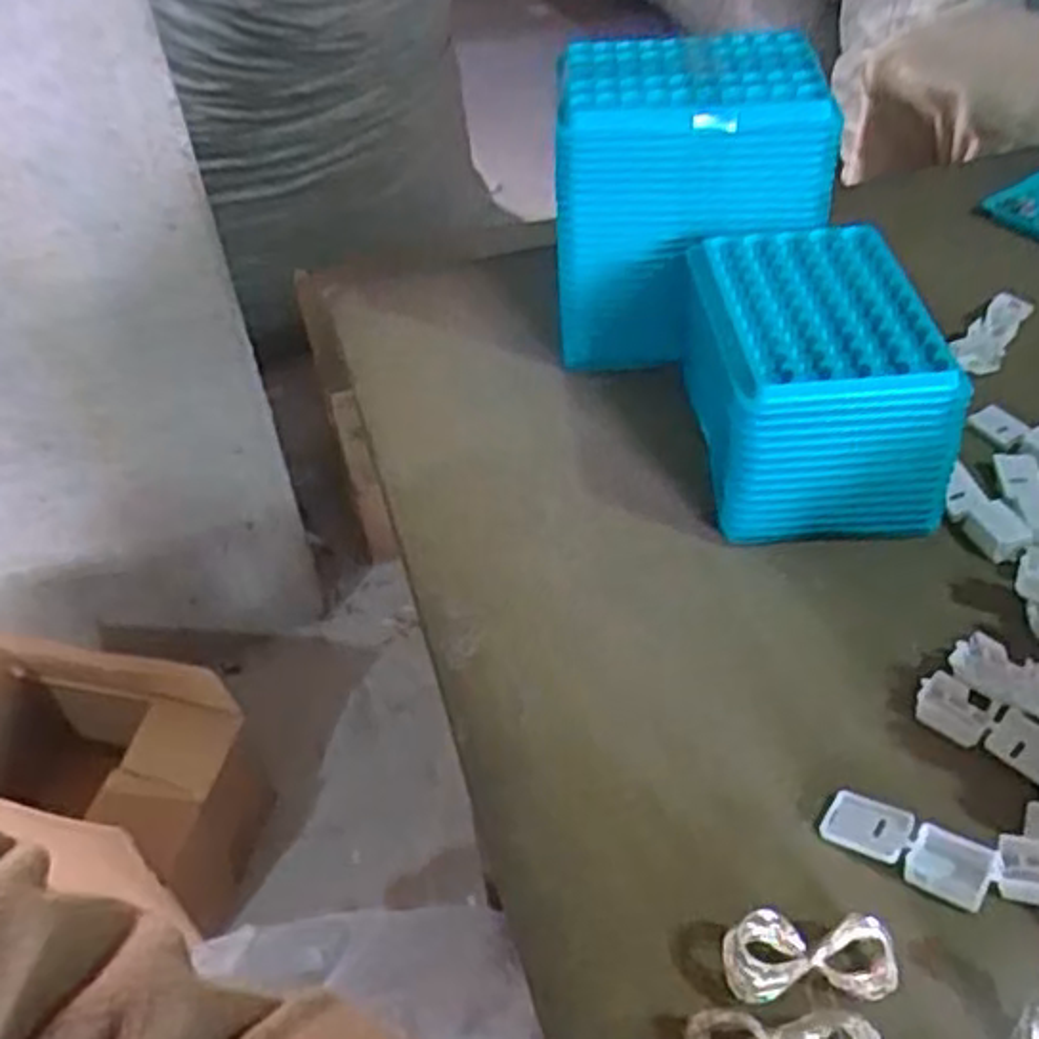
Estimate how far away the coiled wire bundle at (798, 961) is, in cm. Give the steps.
Opposite edges: (721, 961), (895, 954)
Actual span ≈ 5.4 cm
Apparent span = √((895 - 721)² + (961 - 954)²) = 174 px
Focal length ≈ 1090 px
Distance from the camera = focal length · actual span / apparent span = 1090 · 5.4 / 174 = 33.8 cm
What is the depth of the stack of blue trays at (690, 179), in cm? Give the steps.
Opposite edges: (675, 38), (675, 361)
Actual span ≈ 16.7 cm
Apparent span = 361 - 38 = 323 px
Distance from the camera = focal length · actual span / apparent span = 1090 · 16.7 / 323 = 56.4 cm
